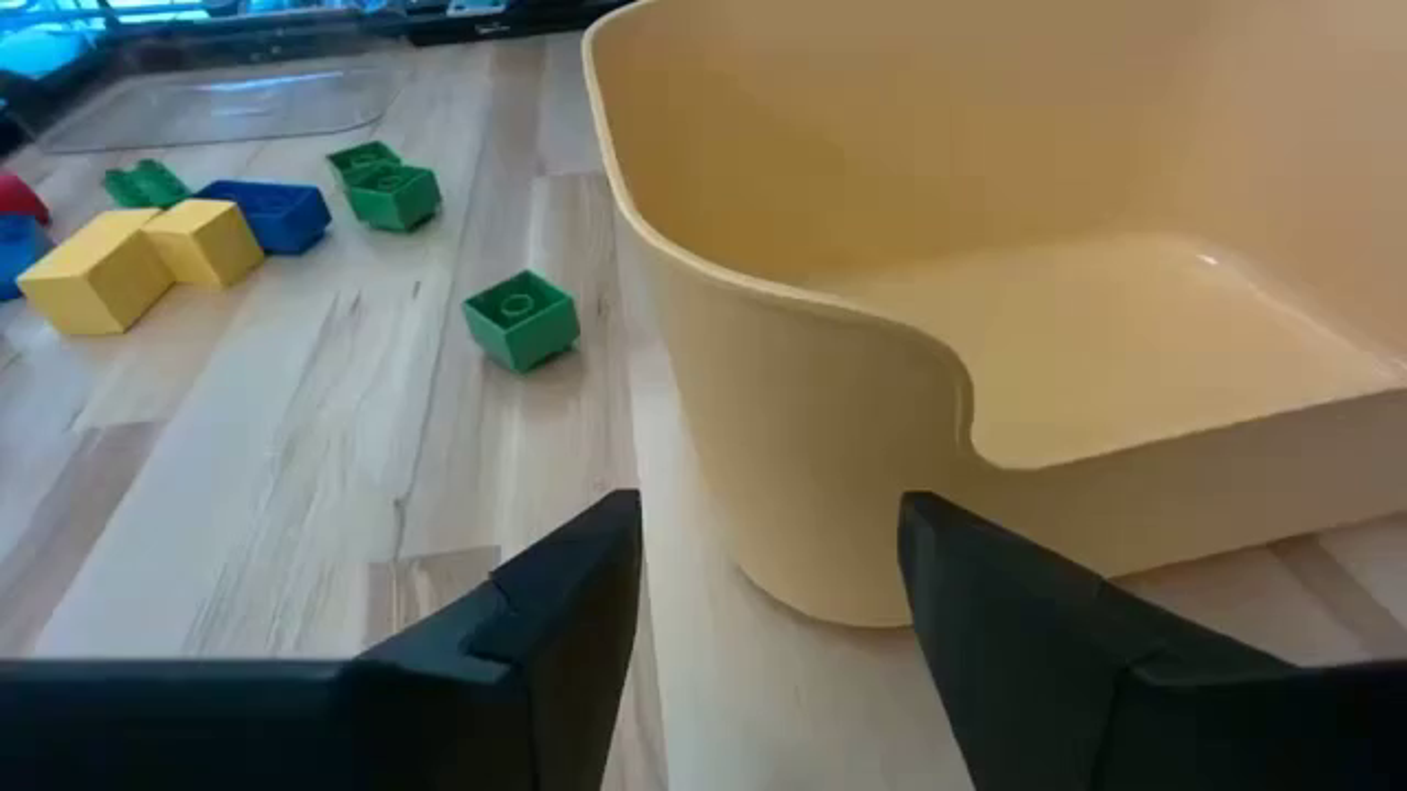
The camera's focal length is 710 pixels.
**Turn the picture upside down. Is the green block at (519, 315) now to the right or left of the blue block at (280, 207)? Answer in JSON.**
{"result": "left"}

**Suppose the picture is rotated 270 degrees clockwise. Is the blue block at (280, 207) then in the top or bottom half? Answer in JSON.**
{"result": "bottom"}

